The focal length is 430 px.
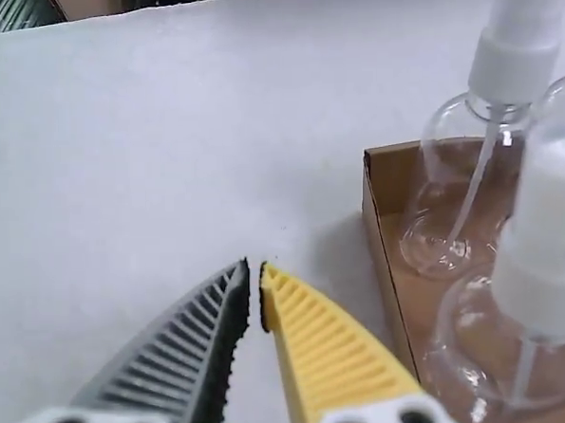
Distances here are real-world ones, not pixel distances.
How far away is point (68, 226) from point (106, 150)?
6.6cm

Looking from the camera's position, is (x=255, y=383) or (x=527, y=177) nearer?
(x=527, y=177)

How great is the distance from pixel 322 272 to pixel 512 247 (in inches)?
5.54

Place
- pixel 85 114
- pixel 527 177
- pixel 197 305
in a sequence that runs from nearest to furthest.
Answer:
pixel 527 177 → pixel 197 305 → pixel 85 114

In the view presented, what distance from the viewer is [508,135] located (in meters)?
0.146

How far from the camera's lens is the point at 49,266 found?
0.254m

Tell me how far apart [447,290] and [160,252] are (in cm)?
15.9

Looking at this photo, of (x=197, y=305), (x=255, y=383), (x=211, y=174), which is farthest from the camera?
(x=211, y=174)

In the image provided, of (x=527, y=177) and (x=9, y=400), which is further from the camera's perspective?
(x=9, y=400)

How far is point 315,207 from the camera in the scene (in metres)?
0.257

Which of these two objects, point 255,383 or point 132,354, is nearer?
point 132,354

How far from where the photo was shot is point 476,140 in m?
0.153

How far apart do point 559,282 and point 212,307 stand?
0.079 metres

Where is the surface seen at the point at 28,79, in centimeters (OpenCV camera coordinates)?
(-22.2, -11.6, 37.5)

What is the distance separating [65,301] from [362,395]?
207 mm

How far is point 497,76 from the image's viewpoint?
131 mm

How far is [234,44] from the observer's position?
0.370m

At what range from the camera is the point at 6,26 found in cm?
79.3

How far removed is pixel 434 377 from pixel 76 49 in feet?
1.299

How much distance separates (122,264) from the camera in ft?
0.817

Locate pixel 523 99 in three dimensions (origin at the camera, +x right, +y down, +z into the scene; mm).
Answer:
(74, -35, 132)

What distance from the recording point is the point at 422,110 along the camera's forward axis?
0.295 meters

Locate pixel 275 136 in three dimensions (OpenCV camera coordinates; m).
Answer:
(-0.005, -0.052, 0.297)
